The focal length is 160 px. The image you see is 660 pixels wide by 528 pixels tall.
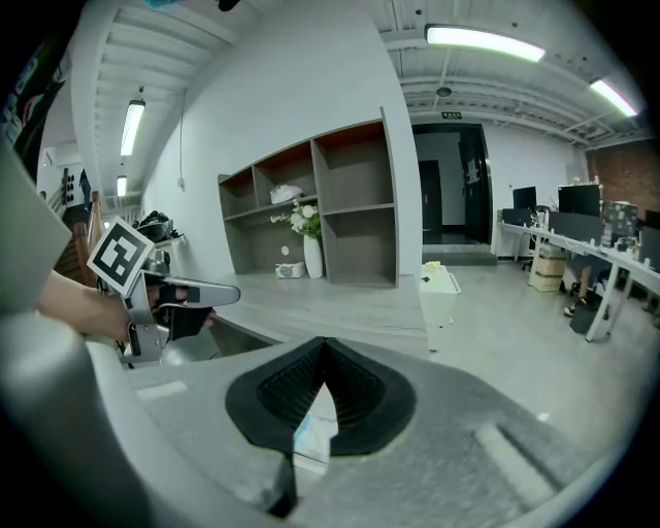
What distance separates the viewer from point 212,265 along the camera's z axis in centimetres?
118.8

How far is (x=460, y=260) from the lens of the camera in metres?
2.41

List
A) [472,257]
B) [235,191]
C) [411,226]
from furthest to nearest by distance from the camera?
[472,257] → [235,191] → [411,226]

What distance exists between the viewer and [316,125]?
0.54 meters

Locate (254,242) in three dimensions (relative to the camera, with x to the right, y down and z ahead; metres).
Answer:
(-0.445, -0.117, 0.888)

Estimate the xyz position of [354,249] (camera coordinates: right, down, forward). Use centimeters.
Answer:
(11.0, -5.5, 64.7)

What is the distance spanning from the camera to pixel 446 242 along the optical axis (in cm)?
270.9

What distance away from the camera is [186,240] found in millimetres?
1355

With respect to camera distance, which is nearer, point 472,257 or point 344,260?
point 344,260

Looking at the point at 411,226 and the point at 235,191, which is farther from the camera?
the point at 235,191

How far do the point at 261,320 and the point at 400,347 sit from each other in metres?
0.36

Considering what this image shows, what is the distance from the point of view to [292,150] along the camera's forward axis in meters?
0.52

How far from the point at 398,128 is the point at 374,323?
25.93 inches

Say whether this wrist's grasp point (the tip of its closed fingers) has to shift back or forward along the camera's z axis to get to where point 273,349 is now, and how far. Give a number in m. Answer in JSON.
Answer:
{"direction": "back", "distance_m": 0.022}

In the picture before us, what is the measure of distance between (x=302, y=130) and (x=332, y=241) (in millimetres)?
526

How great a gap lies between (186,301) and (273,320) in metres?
0.28

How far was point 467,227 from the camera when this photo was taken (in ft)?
9.13

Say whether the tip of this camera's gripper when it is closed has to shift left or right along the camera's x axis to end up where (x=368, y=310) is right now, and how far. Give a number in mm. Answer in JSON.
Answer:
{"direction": "right", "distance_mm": 116}

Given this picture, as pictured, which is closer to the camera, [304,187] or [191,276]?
[304,187]

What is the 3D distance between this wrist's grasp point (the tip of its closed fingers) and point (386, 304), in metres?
0.36

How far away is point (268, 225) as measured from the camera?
2.643 ft

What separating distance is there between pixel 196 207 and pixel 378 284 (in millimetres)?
1558

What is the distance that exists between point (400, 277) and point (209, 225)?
1.36m

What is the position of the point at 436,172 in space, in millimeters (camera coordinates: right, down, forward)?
(2490, -2049, 2861)

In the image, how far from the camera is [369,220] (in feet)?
1.94

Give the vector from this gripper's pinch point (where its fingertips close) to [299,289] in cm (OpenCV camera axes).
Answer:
(-10.2, 5.1, 48.3)

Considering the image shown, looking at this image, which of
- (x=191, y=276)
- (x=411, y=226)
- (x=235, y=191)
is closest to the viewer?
(x=411, y=226)
